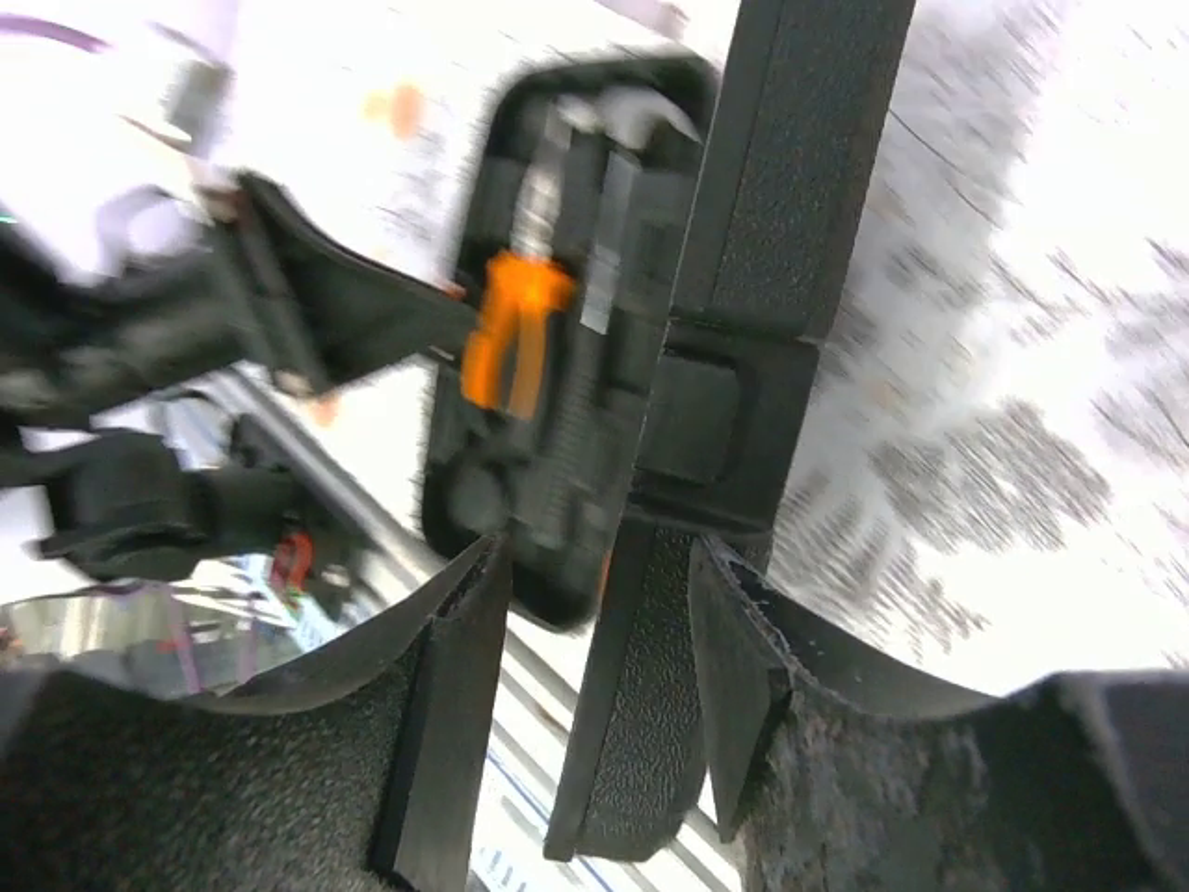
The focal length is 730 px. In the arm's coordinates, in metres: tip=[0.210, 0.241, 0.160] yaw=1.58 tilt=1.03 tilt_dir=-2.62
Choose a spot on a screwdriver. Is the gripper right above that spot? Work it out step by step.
Screwdriver: pixel (530, 288)
Where the gripper would land: (646, 536)
Gap right in the picture ≈ -0.151 m
Gap up in the picture ≈ 0.091 m
Picture right, in the arm's axes = (cos(yaw), sin(yaw)) = (cos(1.58), sin(1.58)) = (-0.009, 1.000)
Picture up, in the arm's axes = (-sin(yaw), cos(yaw)) = (-1.000, -0.009)
Move = gap right * picture right + gap up * picture up = -0.151 * (-0.009, 1.000) + 0.091 * (-1.000, -0.009) = (-0.090, -0.152) m
Target = tip + move = (0.210, 0.241) + (-0.090, -0.152) = (0.120, 0.089) m
Distance to move = sqrt((-0.090)^2 + (-0.152)^2) = 0.177 m
Lined up (within 0.02 m)? 0.177 >= 0.02, so no
